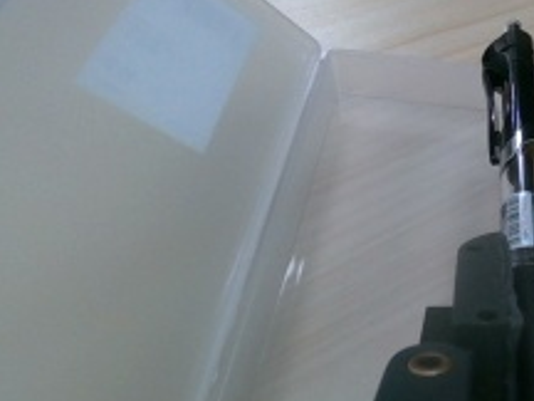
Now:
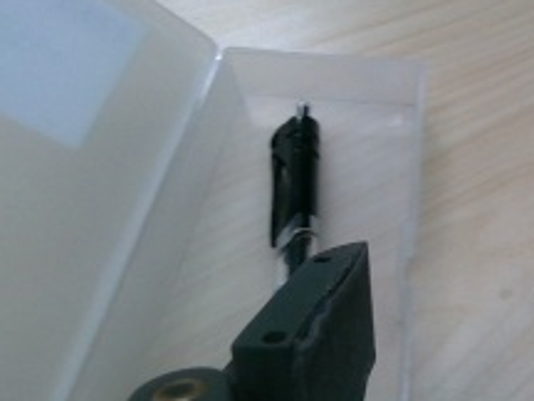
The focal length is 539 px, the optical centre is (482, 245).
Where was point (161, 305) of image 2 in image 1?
[270, 306]
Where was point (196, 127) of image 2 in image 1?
[302, 129]
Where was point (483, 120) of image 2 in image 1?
out of view
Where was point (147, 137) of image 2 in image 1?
[261, 140]
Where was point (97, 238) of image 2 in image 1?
[222, 242]
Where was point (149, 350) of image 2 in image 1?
[261, 349]
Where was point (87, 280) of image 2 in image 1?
[214, 284]
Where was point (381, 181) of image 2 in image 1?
[474, 191]
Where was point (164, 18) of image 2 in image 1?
[275, 19]
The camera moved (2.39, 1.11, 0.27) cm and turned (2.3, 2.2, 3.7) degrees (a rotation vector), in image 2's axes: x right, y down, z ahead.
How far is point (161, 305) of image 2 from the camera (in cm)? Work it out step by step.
In image 1: (270, 306)
Lens distortion: small
Corrected for the turn = (270, 306) rotated by (-2.3, -2.2, -3.7) degrees = (250, 344)
Shift in x = 250 - 161 = 89 px
Pixels from centre = 250 - 482 = -232 px
Depth = (focal length * move right - pixels from centre * move ahead) / shift = (539 * 2.39 - (-232) * 0.27) / 89 = (1288.21 - (-62.64)) / 89 = 1350.85 / 89 = 15.2 cm
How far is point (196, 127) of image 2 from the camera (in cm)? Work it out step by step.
In image 1: (302, 129)
Lens distortion: small
Corrected for the turn = (302, 129) rotated by (-2.3, -2.2, -3.7) degrees = (274, 163)
Shift in x = 274 - 196 = 78 px
Pixels from centre = 274 - 482 = -208 px
Depth = (focal length * move right - pixels from centre * move ahead) / shift = (539 * 2.39 - (-208) * 0.27) / 78 = (1288.21 - (-56.16)) / 78 = 1344.37 / 78 = 17.2 cm
